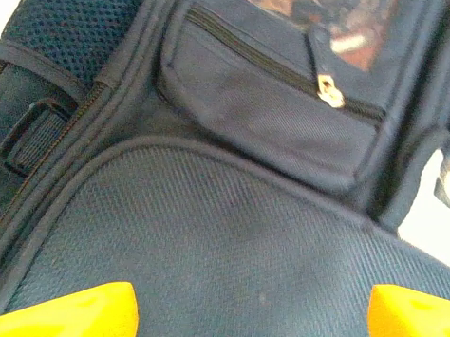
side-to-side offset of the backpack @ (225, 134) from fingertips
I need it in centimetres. left: 1.1 cm
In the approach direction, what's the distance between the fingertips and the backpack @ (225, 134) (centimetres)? 7.7 cm
